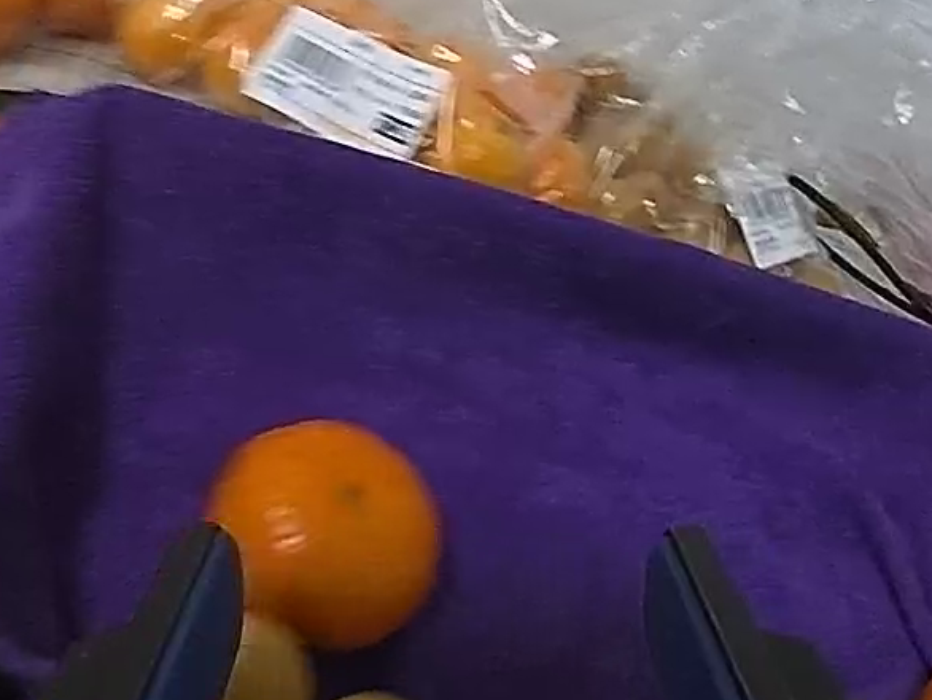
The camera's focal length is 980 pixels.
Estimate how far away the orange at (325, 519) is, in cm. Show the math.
Physical size ≈ 4.1 cm
Opposite edges: (285, 427), (378, 639)
Size in the image = sqrt((378 - 285)^2 + (639 - 427)^2) = 232 px
Depth = focal length * physical size / size in the image = 980 * 4.1 / 232 = 17.3 cm
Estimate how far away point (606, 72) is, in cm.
35.8
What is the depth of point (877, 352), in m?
0.305
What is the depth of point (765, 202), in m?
0.339
